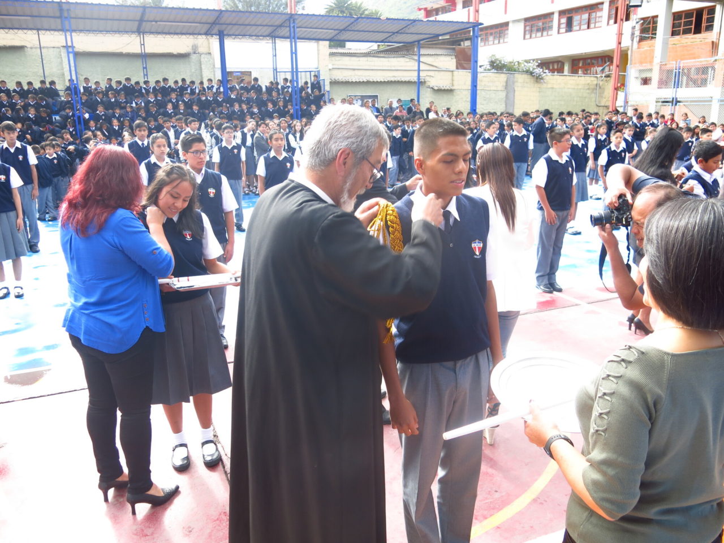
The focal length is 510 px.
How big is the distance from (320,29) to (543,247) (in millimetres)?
14737

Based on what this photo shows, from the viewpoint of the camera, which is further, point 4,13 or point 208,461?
point 4,13

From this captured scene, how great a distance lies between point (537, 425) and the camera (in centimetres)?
135

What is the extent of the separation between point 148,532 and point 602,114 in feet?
115

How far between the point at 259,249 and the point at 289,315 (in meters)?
0.22

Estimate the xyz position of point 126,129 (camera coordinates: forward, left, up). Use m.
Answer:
(13.38, 6.19, 3.74)

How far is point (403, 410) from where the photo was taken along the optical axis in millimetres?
1850

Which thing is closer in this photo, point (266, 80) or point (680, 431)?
point (680, 431)

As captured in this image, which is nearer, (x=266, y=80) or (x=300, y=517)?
(x=300, y=517)

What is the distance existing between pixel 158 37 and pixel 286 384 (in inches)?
1037

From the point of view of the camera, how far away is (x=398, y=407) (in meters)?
1.85

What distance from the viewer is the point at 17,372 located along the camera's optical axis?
162 inches

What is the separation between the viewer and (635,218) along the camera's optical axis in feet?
6.84

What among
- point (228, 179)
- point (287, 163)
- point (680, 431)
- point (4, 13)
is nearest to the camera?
point (680, 431)

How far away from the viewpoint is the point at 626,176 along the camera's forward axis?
3.38 m

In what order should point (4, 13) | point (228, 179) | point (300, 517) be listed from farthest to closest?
1. point (4, 13)
2. point (228, 179)
3. point (300, 517)

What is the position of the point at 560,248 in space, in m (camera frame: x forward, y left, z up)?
(5.93, -2.31, 0.27)

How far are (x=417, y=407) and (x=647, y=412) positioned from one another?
1.14m

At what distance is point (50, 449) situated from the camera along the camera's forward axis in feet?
10.2

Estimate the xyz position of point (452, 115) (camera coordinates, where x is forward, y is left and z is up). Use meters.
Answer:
(22.84, -4.05, 7.01)

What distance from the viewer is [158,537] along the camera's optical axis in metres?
2.45

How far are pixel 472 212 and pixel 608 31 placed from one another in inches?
1465

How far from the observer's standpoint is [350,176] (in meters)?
1.54
